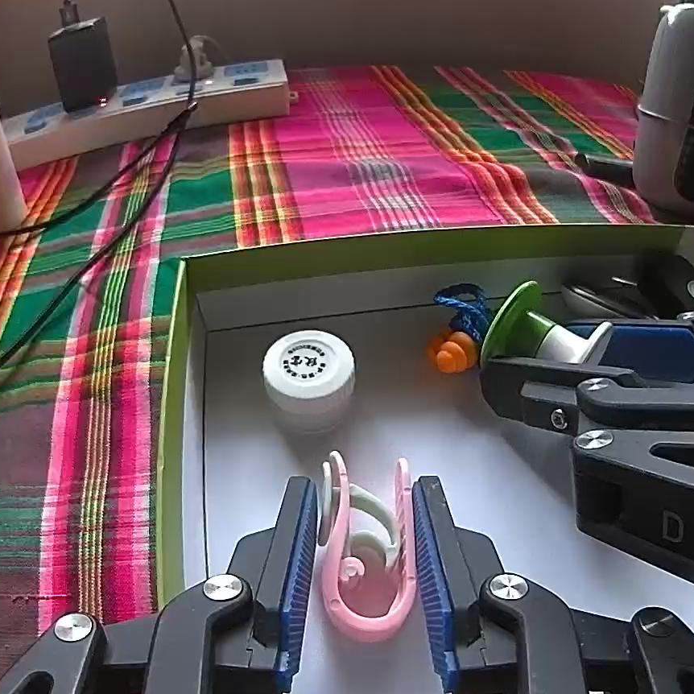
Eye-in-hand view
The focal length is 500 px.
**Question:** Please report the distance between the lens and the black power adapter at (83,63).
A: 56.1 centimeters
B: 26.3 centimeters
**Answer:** B: 26.3 centimeters

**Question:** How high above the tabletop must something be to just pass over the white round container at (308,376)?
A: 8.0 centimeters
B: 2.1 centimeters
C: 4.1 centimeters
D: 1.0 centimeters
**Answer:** B: 2.1 centimeters

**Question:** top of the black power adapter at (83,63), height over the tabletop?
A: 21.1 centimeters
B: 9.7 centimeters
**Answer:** B: 9.7 centimeters

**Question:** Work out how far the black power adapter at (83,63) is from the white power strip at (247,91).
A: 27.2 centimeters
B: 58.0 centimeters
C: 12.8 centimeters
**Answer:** C: 12.8 centimeters

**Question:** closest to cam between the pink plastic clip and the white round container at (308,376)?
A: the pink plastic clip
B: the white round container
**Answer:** A: the pink plastic clip

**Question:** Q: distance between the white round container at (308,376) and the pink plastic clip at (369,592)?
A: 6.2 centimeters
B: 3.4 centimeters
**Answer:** A: 6.2 centimeters

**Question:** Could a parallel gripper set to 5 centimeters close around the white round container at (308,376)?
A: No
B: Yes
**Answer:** B: Yes

